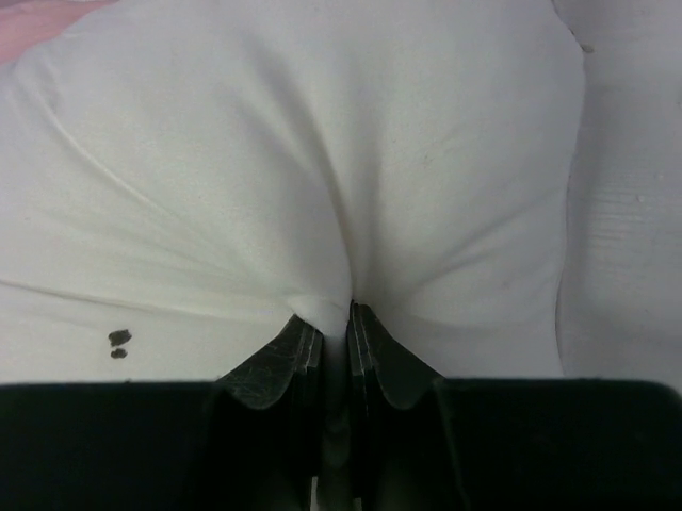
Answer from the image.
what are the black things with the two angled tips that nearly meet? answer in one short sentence they are the fingers of a gripper.
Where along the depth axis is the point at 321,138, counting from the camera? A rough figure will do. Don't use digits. Seventeen centimetres
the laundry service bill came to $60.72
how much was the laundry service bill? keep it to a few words $60.72
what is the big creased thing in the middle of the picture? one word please fabric
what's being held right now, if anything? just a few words a fold of white cloth
